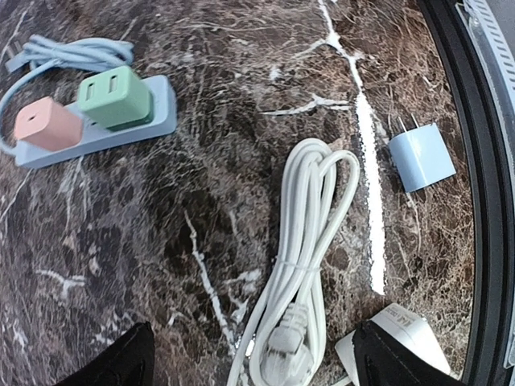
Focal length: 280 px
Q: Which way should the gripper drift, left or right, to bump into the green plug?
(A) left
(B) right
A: (A) left
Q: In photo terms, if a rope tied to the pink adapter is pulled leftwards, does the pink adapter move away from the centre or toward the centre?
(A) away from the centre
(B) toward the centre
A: (A) away from the centre
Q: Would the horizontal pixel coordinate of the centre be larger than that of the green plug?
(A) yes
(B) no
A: (A) yes
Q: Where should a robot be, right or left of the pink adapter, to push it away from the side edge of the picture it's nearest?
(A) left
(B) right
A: (A) left
